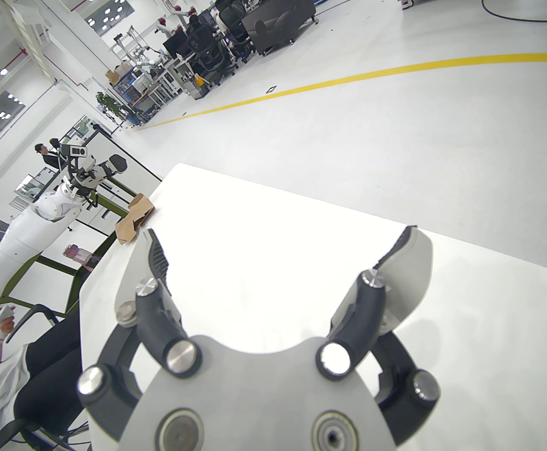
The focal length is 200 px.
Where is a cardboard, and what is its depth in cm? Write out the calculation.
Position in the image: (141, 207)
Endpoints: (118, 241), (147, 197)
Apparent size = √((147 - 118)² + (241 - 197)²) = 53 px
Physical size ≈ 16.7 cm
Distance from the camera = focal length · physical size / apparent size = 200 · 16.7 / 53 = 63.0 cm
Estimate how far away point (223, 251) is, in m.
0.396
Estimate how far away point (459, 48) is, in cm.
120.8
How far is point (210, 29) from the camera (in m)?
3.202
